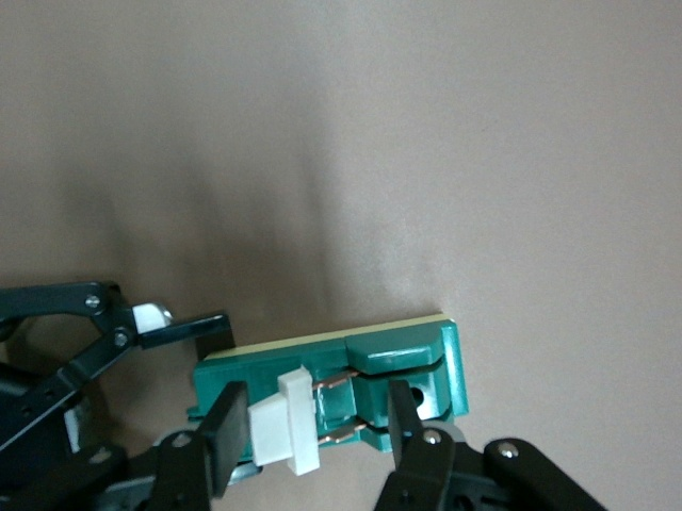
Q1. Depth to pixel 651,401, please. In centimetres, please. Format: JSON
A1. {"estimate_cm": 21.9}

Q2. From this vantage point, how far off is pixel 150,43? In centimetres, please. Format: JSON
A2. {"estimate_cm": 20.0}

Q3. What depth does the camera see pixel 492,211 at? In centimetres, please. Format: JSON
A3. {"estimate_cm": 21.1}

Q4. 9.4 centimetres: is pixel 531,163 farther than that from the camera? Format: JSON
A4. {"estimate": true}

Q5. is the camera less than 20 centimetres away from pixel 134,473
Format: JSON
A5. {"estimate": true}

